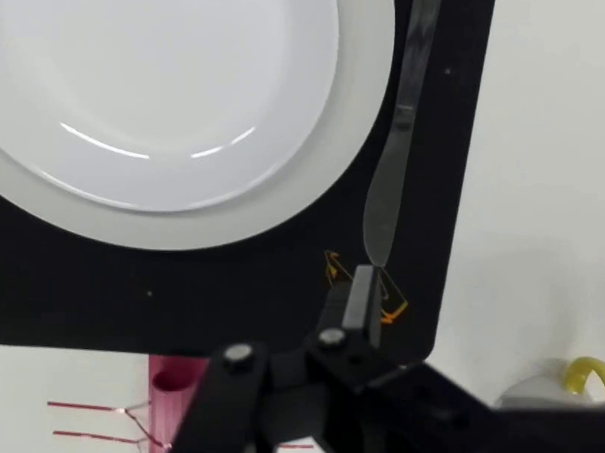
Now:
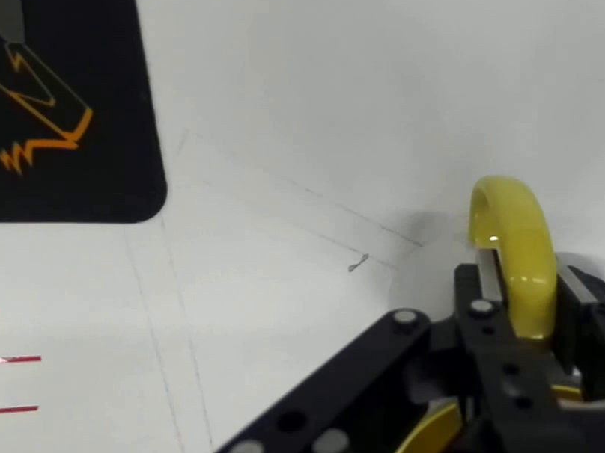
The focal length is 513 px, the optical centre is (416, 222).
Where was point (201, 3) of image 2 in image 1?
[487, 250]
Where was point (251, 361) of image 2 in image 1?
out of view
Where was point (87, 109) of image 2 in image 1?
[405, 302]
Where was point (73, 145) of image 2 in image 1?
[390, 321]
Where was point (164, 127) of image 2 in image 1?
[444, 313]
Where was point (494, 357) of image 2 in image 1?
on the gripper
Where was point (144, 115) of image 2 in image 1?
[436, 307]
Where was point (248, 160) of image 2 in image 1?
[487, 334]
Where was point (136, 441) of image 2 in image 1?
out of view
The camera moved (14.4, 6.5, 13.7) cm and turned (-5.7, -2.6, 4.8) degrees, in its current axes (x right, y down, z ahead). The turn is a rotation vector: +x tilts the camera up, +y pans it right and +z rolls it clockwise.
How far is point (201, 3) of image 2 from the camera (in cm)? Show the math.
Same point in image 1: (487, 250)
Lens distortion: small
Without the rotation = (487, 250) rotated by (5.7, 2.6, -4.8) degrees = (511, 192)
Shift in x = 511 - 201 = 310 px
Pixels from centre = 511 - 416 = 95 px
Depth = (focal length × move right - pixels from centre × move ahead) / shift = (513 × 14.4 - 95 × 13.7) / 310 = (7387.2 - 1301.5) / 310 = 6085.7 / 310 = 19.6 cm
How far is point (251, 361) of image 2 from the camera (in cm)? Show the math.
Same point in image 1: out of view, so can't triangulate
Depth by eye ≈ 26.8 cm
